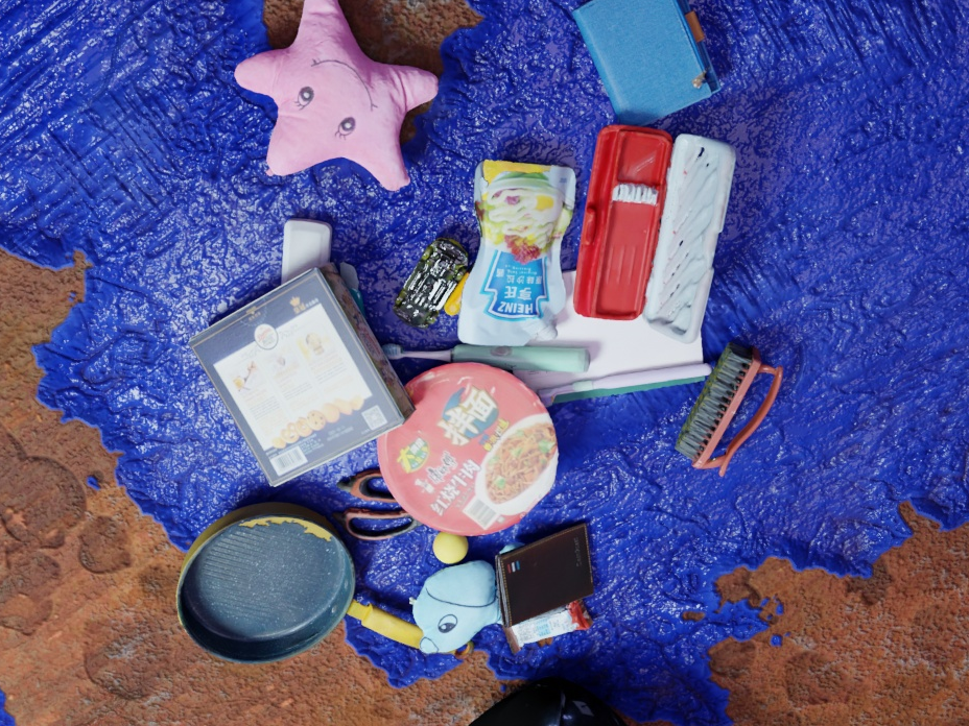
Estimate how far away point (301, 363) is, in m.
0.978
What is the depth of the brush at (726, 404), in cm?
104.1
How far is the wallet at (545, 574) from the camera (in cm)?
110.4
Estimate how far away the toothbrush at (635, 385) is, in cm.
104.3
